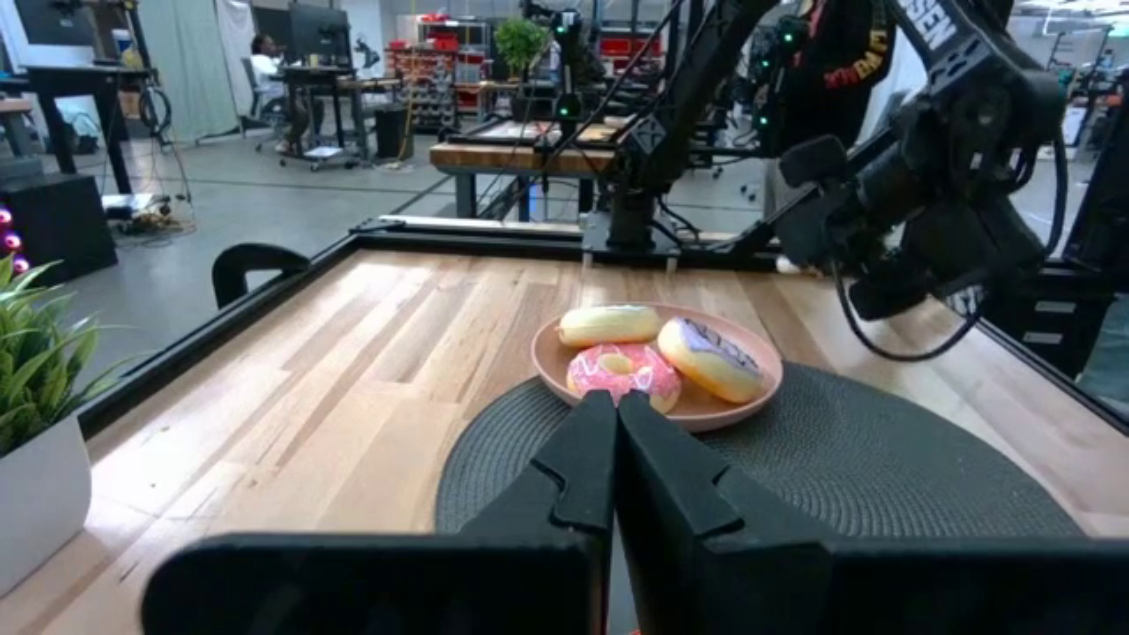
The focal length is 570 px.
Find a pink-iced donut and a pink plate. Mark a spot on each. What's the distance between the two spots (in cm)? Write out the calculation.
Pink-iced donut: pixel (618, 369), depth ≈ 40.2 cm
Pink plate: pixel (702, 413), depth ≈ 39.8 cm
Offset in the image plane ≈ 6.6 cm
Depth offset = 40.2 - 39.8 = 0.4 cm
Straight-line distance = √(offset in the image plane² + depth offset²) = √(6.6² + 0.4²) = 6.6 cm
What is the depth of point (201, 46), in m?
4.399
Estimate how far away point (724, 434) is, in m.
0.389
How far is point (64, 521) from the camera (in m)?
0.292
